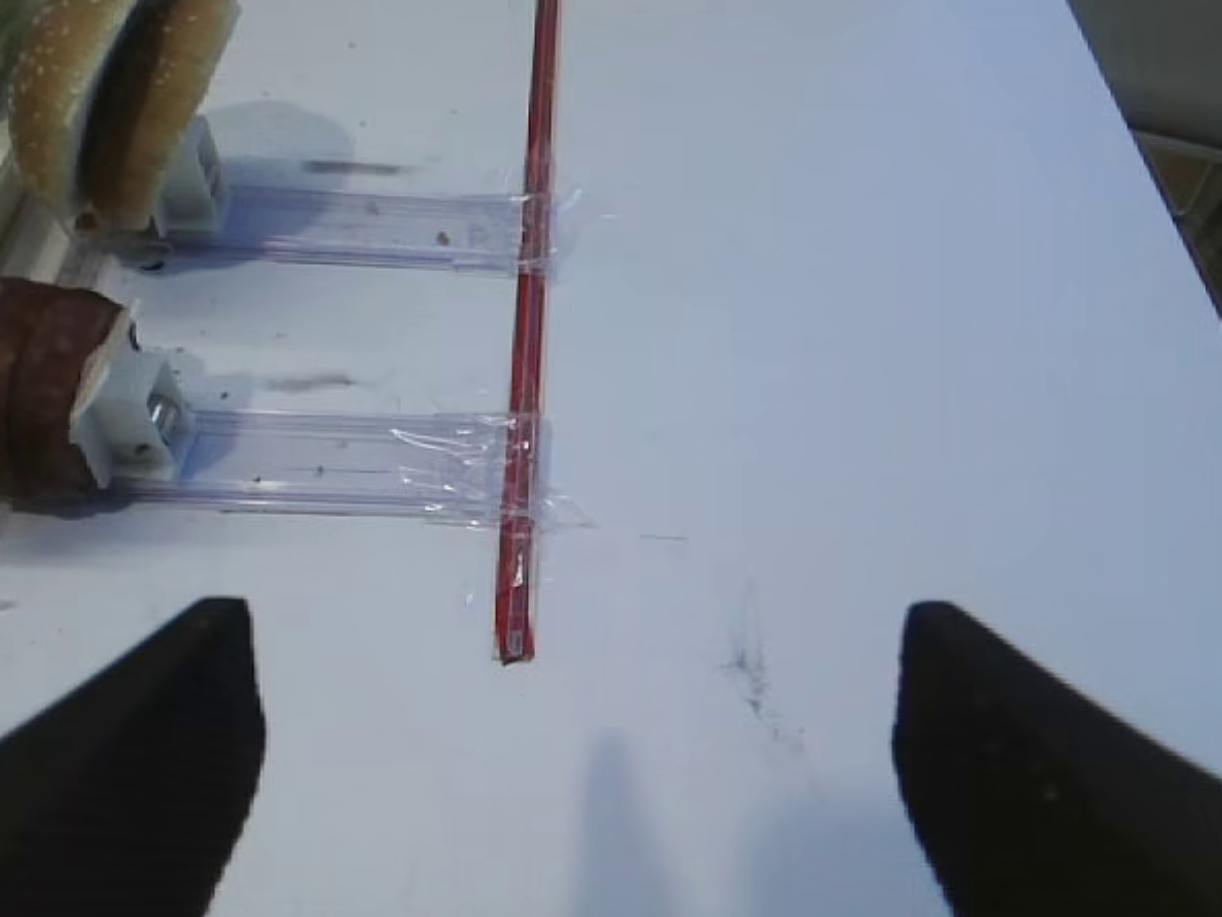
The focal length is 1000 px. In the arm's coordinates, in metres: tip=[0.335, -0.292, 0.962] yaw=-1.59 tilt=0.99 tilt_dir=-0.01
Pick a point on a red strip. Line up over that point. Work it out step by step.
Red strip: pixel (517, 564)
Where the gripper would land: (586, 915)
Error right in the picture ≈ -0.022 m
Error up in the picture ≈ 0.099 m
Picture right, in the arm's axes = (cos(yaw), sin(yaw)) = (cos(-1.59), sin(-1.59)) = (-0.019, -1.000)
Picture up, in the arm's axes = (-sin(yaw), cos(yaw)) = (1.000, -0.019)
Move = error right * picture right + error up * picture up = -0.022 * (-0.019, -1.000) + 0.099 * (1.000, -0.019) = (0.099, 0.020) m
New position = tip + move = (0.335, -0.292) + (0.099, 0.020) = (0.434, -0.272) m
Distance to move = sqrt(0.099^2 + 0.020^2) = 0.101 m
Lined up before moving (within 0.02 m)? 0.101 >= 0.02, so no
